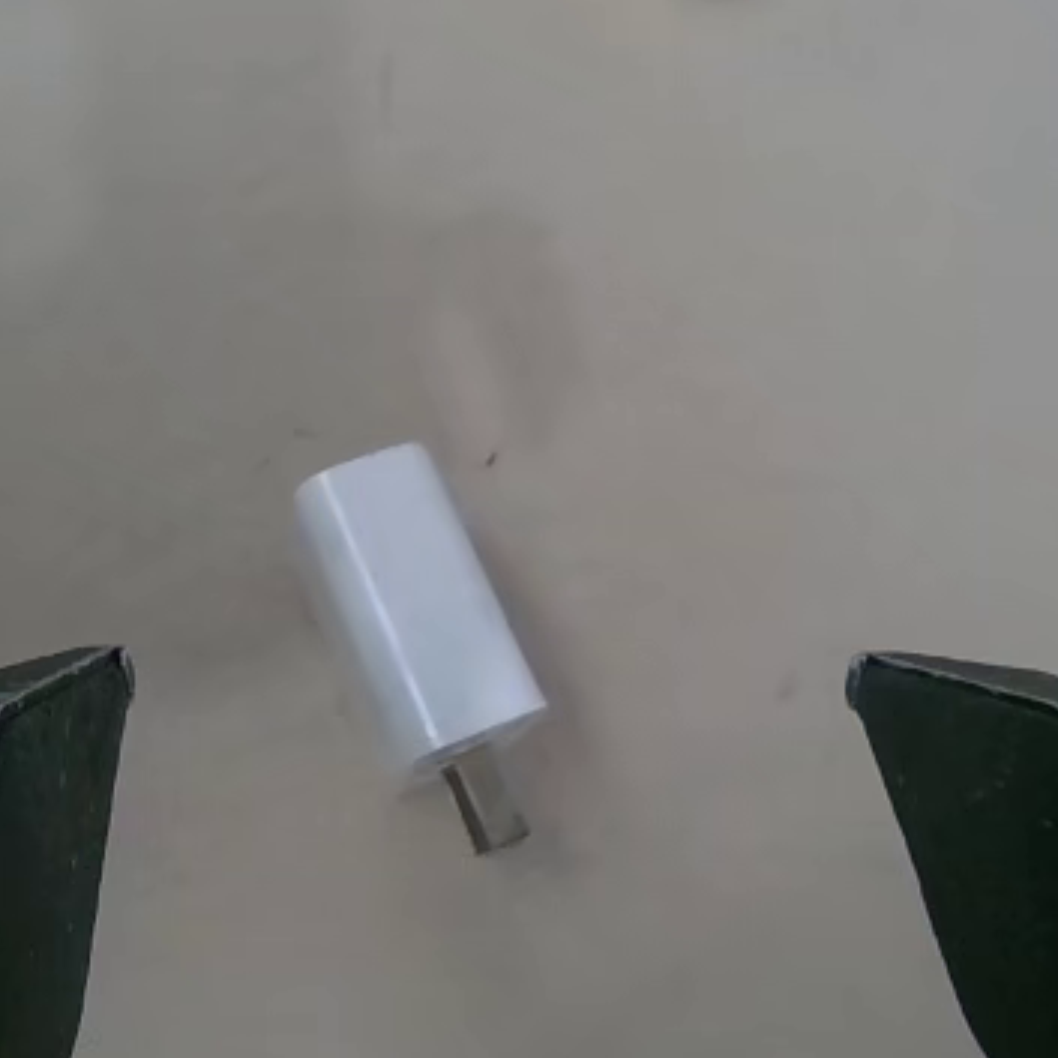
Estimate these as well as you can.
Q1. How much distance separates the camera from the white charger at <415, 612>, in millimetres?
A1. 167

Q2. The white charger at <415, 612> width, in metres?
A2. 0.022

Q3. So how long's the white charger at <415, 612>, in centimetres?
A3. 6.3

